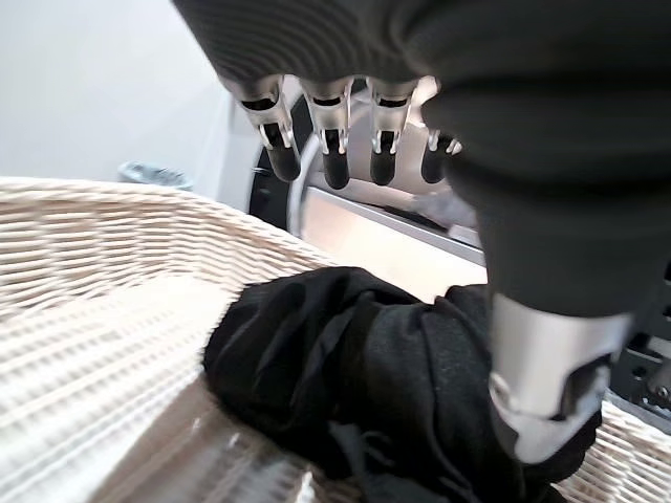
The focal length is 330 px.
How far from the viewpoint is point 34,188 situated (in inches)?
6.62

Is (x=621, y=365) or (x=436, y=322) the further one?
(x=621, y=365)

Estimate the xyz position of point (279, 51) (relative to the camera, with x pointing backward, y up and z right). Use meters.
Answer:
(-0.076, 0.051, -0.015)

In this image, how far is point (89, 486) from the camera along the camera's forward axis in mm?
108

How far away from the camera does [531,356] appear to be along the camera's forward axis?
0.238 feet

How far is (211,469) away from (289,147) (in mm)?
140

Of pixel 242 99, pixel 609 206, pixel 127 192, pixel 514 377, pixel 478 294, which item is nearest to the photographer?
pixel 609 206

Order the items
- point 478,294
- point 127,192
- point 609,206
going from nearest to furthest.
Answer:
point 609,206 < point 478,294 < point 127,192

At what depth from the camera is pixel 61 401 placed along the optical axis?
0.429ft

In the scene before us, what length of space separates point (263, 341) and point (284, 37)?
12.4 centimetres

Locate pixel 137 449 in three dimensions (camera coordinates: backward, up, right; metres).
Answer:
(-0.126, -0.069, -0.079)

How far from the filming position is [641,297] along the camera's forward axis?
0.062m

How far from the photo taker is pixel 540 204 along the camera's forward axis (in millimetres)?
55

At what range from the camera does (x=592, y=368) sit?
0.072m

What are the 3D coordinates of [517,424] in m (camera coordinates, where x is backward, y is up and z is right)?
(-0.082, -0.039, 0.044)

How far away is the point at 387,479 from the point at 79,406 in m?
0.126

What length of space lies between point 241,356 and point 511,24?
0.154 m

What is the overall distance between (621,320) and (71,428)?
0.175 metres

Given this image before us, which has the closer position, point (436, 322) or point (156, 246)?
point (436, 322)

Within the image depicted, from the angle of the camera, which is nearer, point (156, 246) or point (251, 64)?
point (251, 64)

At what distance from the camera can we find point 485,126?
5.5 centimetres

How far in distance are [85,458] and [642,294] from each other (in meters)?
0.169

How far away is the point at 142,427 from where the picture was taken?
13.4 cm
